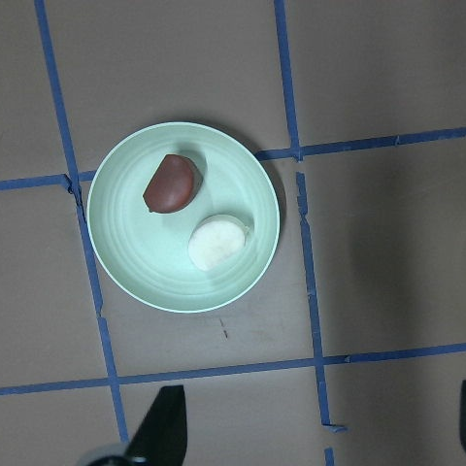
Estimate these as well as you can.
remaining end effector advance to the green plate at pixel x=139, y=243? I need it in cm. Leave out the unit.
33.4
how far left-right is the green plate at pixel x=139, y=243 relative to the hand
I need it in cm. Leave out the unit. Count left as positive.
17.4
